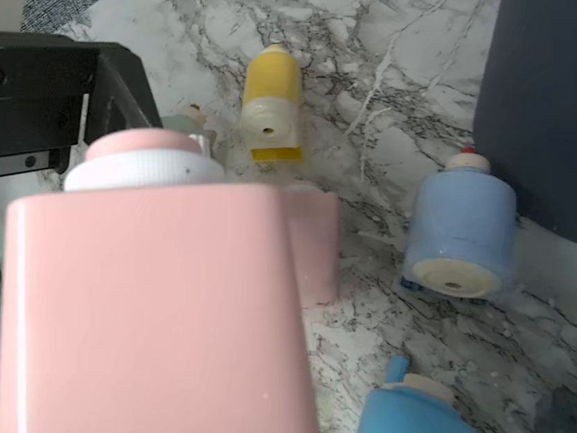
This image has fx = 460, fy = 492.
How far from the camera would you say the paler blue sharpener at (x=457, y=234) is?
31.5 cm
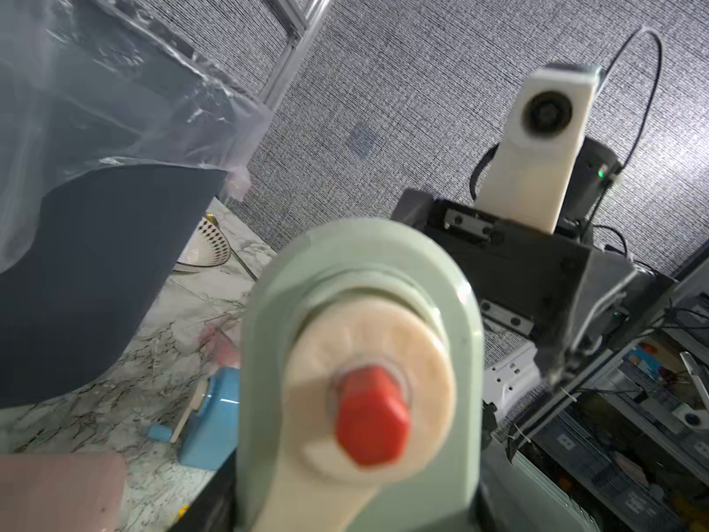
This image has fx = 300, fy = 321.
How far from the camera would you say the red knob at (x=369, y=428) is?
5.3 cm
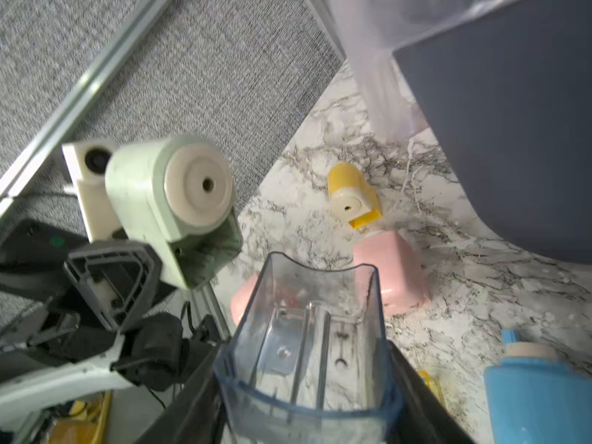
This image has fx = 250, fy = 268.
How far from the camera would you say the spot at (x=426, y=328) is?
26.2 cm
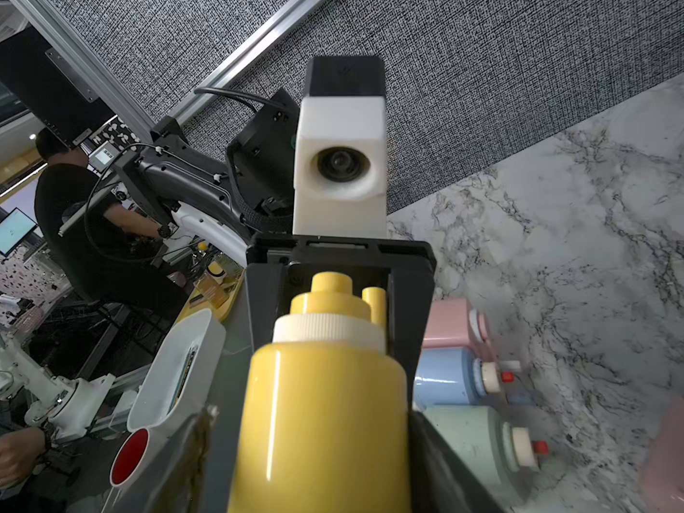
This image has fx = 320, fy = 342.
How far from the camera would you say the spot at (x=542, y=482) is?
31.7 cm
